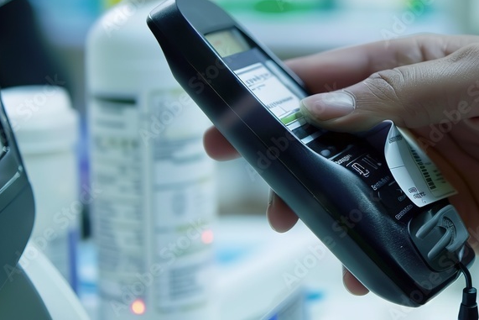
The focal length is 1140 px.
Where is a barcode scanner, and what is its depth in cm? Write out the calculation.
Position in the image: (319, 163)
Edges: (155, 9), (470, 317)
Apparent size = √((470 − 155)² + (317 − 9)²) = 441 px
Actual size ≈ 18.5 cm
Depth = focal length × actual size ÷ apparent size = 1140 × 18.5 ÷ 441 = 47.8 cm
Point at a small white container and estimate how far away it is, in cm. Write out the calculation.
Position in the image: (49, 170)
Edges: (35, 86), (74, 289)
Apparent size = √((74 − 35)² + (289 − 86)²) = 207 px
Actual size ≈ 9.8 cm
Depth = focal length × actual size ÷ apparent size = 1140 × 9.8 ÷ 207 = 54.0 cm
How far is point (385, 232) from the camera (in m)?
0.467
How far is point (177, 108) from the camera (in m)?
0.521
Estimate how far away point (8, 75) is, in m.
0.705
